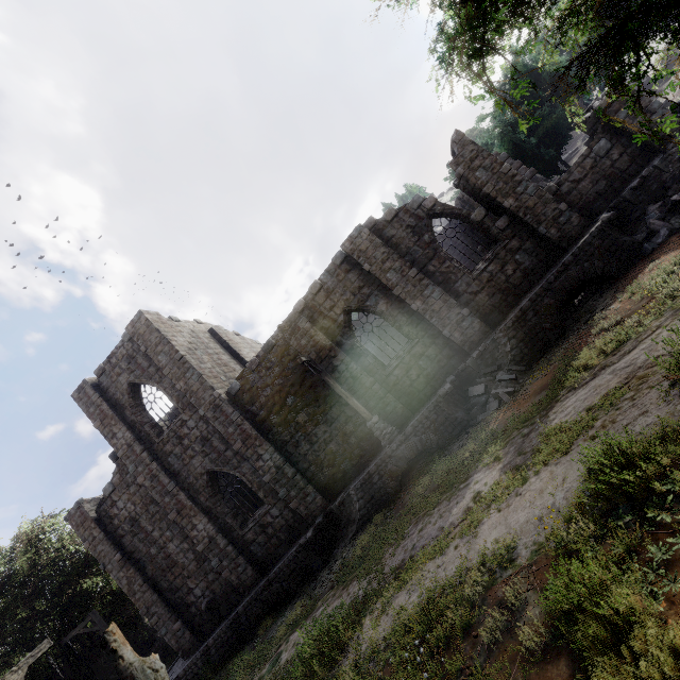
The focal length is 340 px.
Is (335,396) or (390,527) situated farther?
(335,396)

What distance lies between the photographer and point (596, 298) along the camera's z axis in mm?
11469

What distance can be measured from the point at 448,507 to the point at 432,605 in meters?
2.60

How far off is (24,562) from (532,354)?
27540 mm

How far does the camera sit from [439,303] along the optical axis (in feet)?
45.5

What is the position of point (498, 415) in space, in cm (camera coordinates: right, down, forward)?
(488, 234, 1045)

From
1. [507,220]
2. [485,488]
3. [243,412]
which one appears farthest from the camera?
[243,412]

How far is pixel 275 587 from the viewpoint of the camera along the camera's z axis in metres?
13.3

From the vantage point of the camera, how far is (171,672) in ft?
55.8

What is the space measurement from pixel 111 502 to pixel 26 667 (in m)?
11.2

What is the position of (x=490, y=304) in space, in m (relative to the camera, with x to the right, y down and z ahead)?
(6.11, -1.45, 13.81)

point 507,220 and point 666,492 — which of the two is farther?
point 507,220

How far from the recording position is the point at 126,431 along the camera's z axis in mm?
16625

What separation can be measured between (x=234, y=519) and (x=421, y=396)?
10.4 metres

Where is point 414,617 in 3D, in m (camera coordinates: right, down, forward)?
(1.25, 4.65, 5.69)

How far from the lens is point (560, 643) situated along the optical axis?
12.6ft

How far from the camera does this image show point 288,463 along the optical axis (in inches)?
592

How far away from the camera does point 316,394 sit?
15.2m

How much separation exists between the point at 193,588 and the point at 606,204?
24397 millimetres

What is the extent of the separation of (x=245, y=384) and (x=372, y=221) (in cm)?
928

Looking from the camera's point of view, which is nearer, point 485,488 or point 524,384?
point 485,488

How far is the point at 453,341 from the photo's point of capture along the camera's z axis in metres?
14.0

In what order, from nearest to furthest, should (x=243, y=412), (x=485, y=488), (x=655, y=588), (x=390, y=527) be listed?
(x=655, y=588), (x=485, y=488), (x=390, y=527), (x=243, y=412)
